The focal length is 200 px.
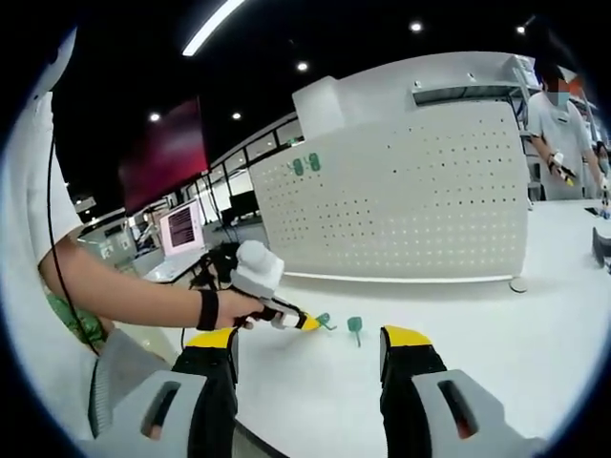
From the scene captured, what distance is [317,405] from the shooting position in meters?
0.202

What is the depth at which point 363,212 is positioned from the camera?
0.440 m

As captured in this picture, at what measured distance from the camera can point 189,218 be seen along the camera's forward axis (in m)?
0.800

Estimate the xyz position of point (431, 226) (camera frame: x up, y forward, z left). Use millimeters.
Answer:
(20, 362, -252)

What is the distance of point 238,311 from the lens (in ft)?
0.862

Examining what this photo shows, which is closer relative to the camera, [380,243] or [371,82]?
[380,243]

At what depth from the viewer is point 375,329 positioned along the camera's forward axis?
32.3 cm

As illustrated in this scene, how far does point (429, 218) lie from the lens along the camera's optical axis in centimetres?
35.8

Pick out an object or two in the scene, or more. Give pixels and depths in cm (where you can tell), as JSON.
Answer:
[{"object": "person", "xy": [563, 124]}, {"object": "held hook", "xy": [324, 321], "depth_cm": 37.1}, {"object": "lit monitor", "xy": [183, 227], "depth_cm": 81.3}]

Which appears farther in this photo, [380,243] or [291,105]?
[291,105]

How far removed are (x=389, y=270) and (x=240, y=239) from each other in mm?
2448

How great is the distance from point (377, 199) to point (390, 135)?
141 millimetres

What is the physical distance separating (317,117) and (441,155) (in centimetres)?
276.4

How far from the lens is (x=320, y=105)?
8.110 feet

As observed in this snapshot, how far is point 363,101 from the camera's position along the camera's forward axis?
235.4 centimetres

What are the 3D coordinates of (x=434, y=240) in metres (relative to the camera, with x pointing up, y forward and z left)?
(-0.010, 0.365, -0.265)

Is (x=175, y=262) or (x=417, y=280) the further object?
(x=175, y=262)

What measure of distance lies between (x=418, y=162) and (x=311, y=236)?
33.0cm
